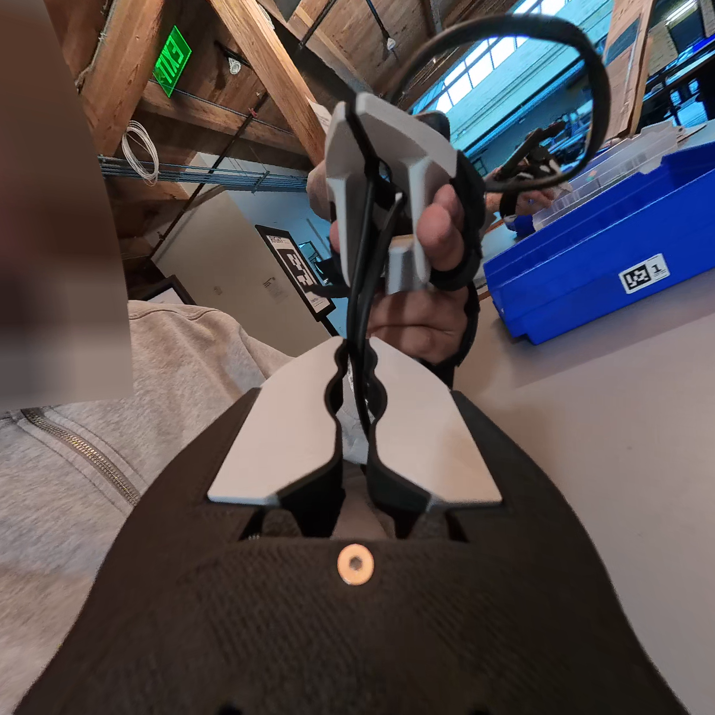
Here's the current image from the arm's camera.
larger camera distance pixel <704, 670> or pixel <619, 564>: Pixel <619, 564>
line length pixel <704, 670> to pixel <411, 75>: 27.4 cm
depth to pixel <175, 136>: 338.9 cm
